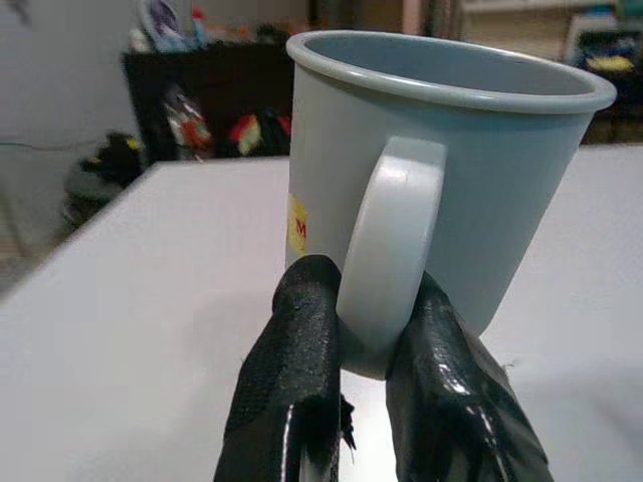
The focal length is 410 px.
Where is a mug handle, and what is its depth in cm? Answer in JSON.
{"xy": [392, 236], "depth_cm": 6.7}
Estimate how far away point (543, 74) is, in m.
0.127
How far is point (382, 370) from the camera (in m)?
0.075
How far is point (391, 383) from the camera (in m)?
0.075
